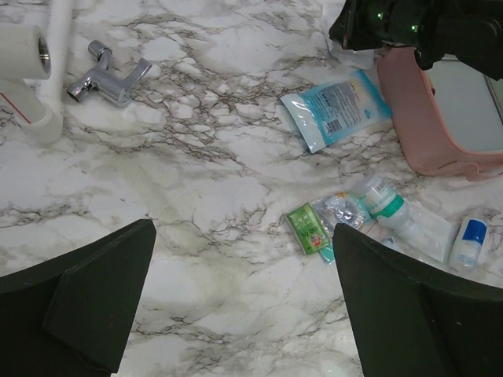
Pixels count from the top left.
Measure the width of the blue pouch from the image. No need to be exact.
roughly 8 centimeters
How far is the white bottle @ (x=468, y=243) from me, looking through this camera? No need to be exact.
roughly 44 centimeters
